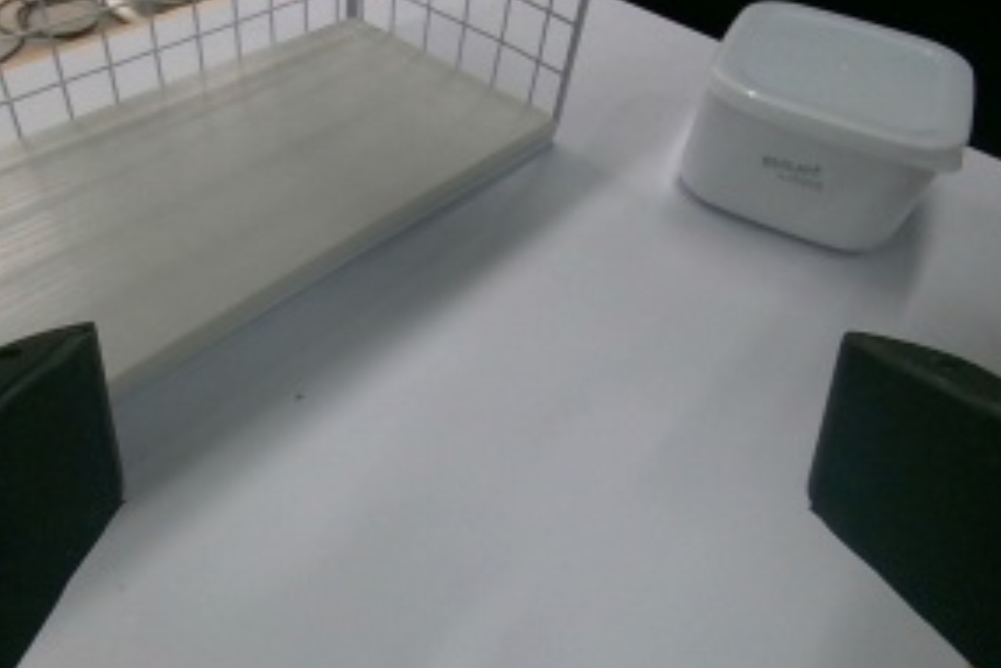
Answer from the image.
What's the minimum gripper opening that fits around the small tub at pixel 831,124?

That'd be about 110 millimeters.

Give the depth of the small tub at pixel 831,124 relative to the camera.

The depth is 326 millimeters.

